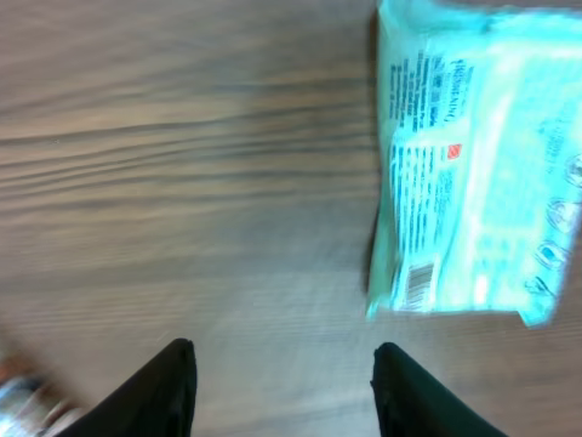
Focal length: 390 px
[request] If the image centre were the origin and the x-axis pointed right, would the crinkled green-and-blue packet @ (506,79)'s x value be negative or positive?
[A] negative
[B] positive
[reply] B
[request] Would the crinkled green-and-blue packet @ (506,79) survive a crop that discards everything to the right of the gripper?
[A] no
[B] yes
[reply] A
